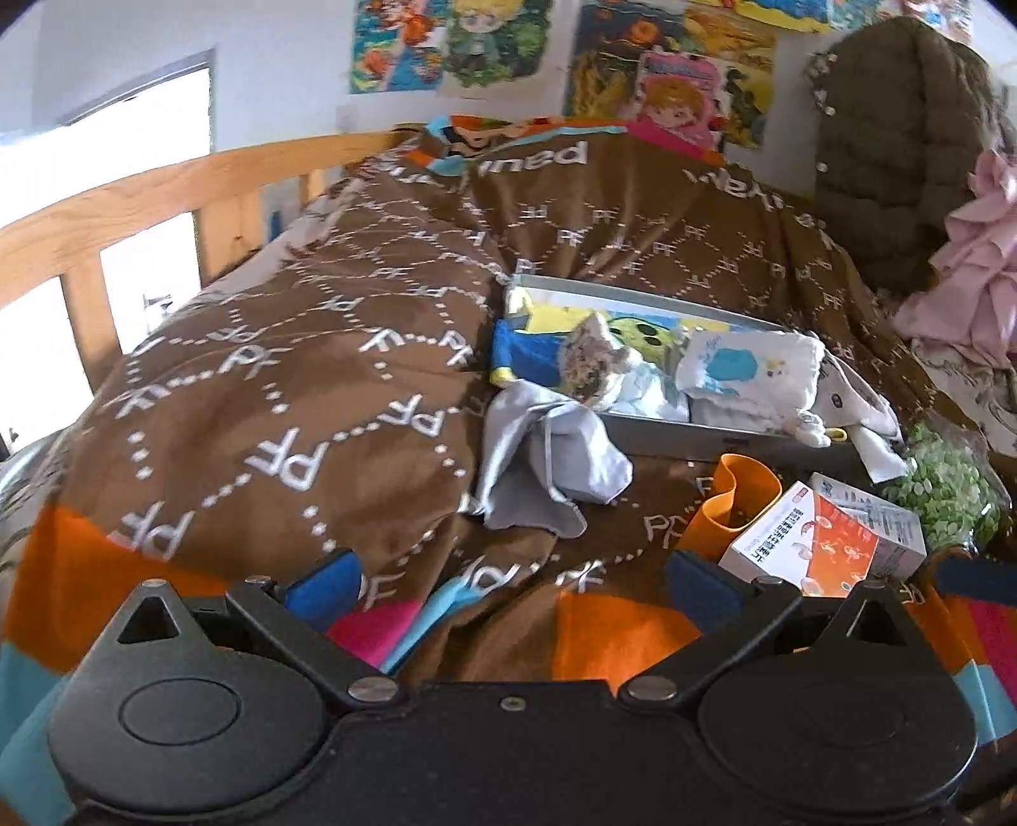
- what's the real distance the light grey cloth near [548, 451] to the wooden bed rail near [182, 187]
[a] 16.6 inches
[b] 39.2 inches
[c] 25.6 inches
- a
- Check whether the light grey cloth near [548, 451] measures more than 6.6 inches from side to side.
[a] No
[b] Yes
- a
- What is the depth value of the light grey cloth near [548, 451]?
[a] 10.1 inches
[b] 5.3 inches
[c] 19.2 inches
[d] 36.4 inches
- a
